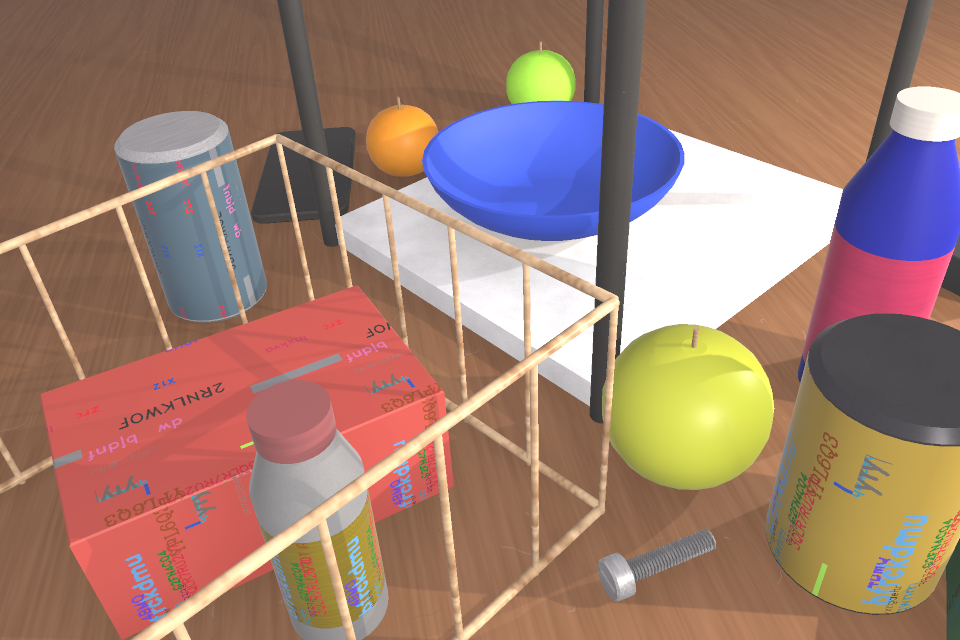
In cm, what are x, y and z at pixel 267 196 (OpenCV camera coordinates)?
(-17.0, -9.9, 65.5)

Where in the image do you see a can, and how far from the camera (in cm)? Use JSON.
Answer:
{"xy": [189, 215], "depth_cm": 48.5}

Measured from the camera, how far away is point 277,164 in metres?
0.700

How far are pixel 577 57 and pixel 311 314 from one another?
0.578 m

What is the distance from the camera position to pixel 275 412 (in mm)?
291

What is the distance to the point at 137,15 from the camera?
1096 mm

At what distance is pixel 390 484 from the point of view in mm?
390

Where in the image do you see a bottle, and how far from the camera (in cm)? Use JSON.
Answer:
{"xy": [296, 486], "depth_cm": 29.3}

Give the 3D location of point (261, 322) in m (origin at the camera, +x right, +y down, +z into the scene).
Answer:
(-0.113, 0.001, 0.424)

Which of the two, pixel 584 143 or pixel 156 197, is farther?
pixel 584 143

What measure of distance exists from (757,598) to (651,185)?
31.3 centimetres

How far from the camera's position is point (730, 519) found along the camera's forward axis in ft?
1.283

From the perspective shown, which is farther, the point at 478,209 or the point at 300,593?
the point at 478,209

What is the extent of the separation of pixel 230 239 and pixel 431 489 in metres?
0.213

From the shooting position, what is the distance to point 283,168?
1.535ft

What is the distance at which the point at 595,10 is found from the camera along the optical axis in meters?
0.692

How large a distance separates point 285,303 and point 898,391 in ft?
1.251

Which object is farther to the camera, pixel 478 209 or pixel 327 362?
pixel 478 209

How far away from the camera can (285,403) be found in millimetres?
294
